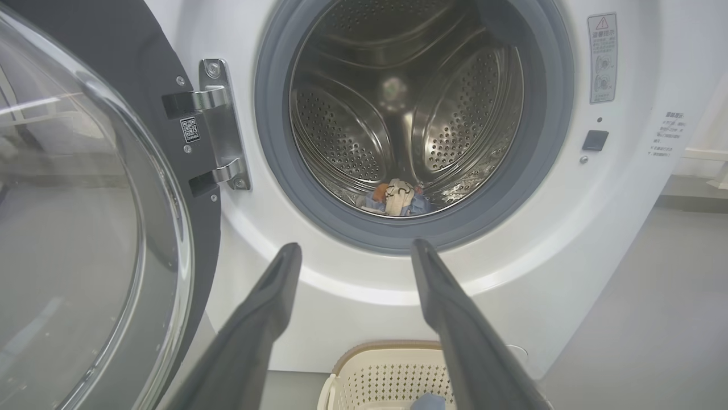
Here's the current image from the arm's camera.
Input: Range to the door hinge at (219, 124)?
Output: 29.1 centimeters
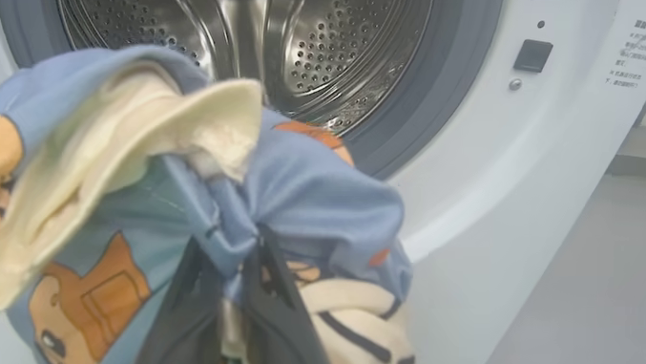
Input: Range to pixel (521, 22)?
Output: 35.5 centimeters
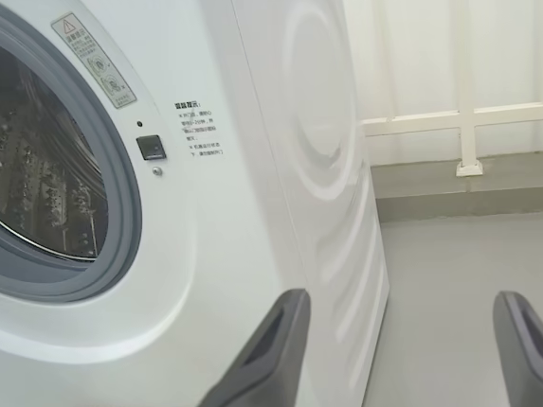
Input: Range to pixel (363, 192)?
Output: 79.5 centimeters
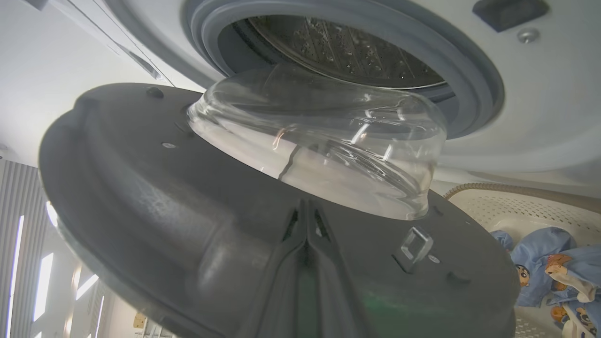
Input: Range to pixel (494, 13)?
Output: 11.3 centimeters
